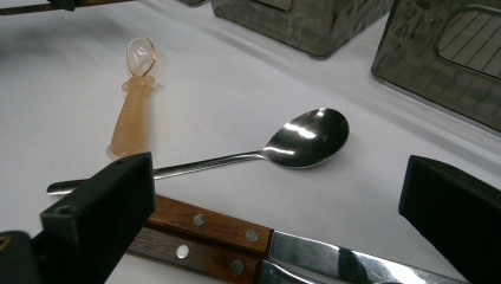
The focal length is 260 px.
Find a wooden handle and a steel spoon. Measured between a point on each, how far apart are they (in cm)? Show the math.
Wooden handle: at (177, 217), depth ≈ 12.8 cm
Steel spoon: at (310, 139), depth ≈ 14.4 cm
Gap in the image plane ≈ 8.0 cm
Depth gap = 14.4 − 12.8 = 1.6 cm
Total distance = √(gap in the image plane² + depth gap²) = √(8.0² + 1.6²) = 8.2 cm
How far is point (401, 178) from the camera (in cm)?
14.2
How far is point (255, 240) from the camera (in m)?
0.12
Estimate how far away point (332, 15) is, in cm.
18.8
